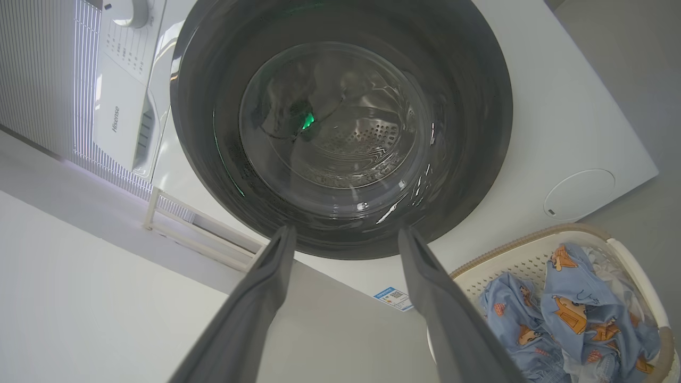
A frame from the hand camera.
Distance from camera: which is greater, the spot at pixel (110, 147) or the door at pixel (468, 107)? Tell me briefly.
The spot at pixel (110, 147), I'd say.
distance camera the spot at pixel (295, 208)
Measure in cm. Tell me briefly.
Roughly 49.2 centimetres.
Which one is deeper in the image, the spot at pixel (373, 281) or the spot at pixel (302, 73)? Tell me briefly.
the spot at pixel (373, 281)
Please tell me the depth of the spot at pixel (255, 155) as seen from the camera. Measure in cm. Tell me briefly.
Approximately 44.4 centimetres.
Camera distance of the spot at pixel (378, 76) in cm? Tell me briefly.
It's 35.8 centimetres away.
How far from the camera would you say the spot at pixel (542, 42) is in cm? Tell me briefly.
That's 29.5 centimetres.
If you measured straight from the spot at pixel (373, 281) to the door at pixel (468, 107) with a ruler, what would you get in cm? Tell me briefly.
Around 43.8 centimetres, point to point.
